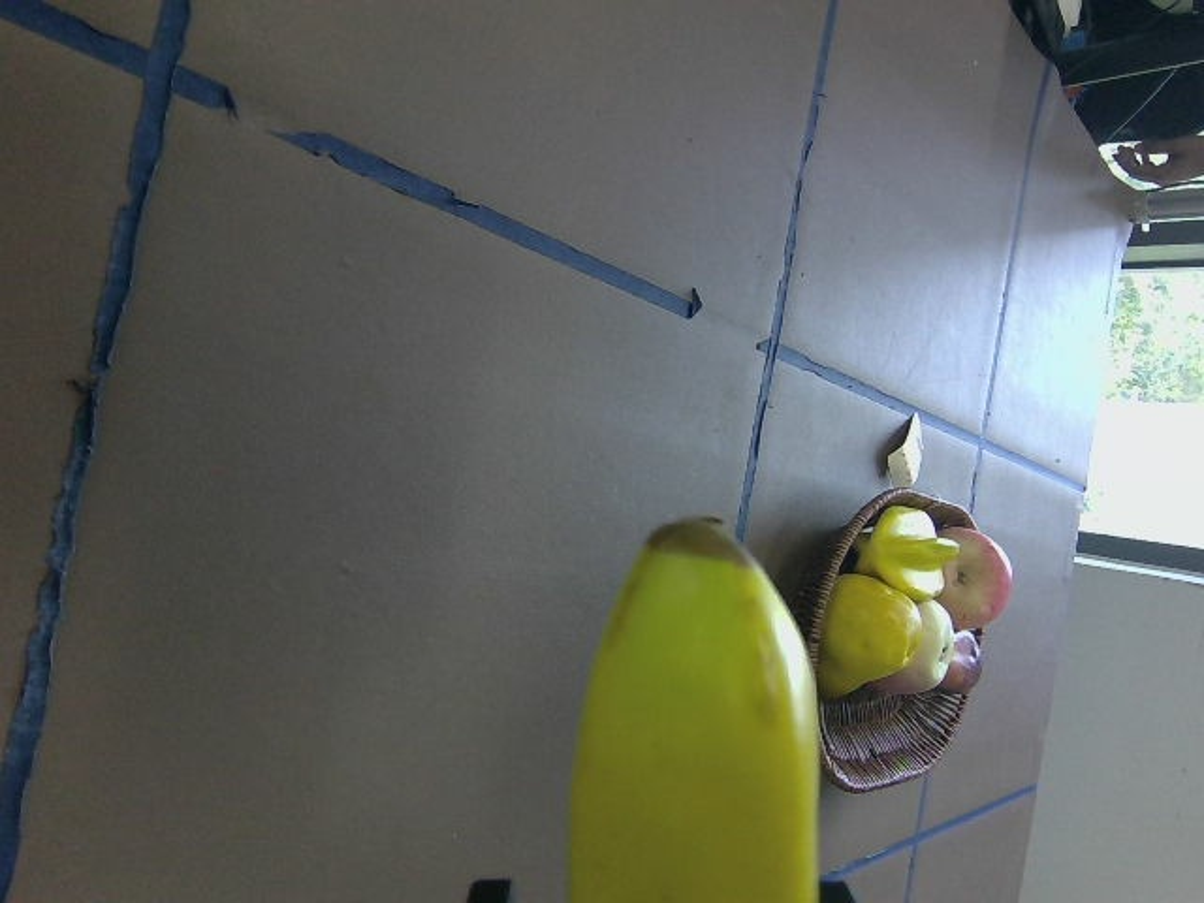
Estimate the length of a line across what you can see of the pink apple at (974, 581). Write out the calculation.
Physical size ≈ 7.8 cm
Endpoints: (973, 627), (976, 531)
Size in the image = √((976 - 973)² + (627 - 531)²) = 96 px
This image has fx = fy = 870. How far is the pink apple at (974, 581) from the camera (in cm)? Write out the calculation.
Depth = focal length × physical size / size in the image = 870 × 7.8 / 96 = 70.7 cm
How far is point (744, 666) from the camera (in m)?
0.13
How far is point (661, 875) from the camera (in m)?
0.13
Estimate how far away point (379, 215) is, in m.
0.36
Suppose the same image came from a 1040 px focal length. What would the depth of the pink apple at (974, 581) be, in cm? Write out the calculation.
Depth = focal length × physical size / size in the image = 1040 × 7.8 / 96 = 84.5 cm
